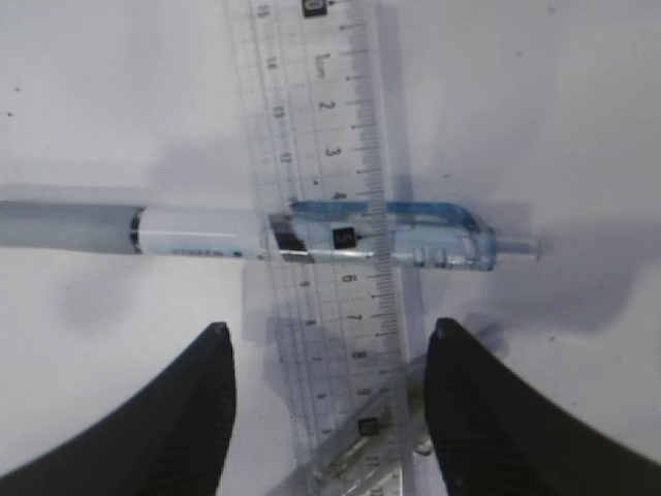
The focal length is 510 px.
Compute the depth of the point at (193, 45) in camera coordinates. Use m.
Approx. 0.12 m.
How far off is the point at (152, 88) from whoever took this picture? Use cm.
Approx. 12 cm.
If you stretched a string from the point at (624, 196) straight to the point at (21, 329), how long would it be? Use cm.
Approx. 16 cm.
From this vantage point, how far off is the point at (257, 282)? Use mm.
Approx. 132 mm.
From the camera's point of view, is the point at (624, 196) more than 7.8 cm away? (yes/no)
Yes.
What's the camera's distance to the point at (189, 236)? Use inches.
Approx. 5 in.
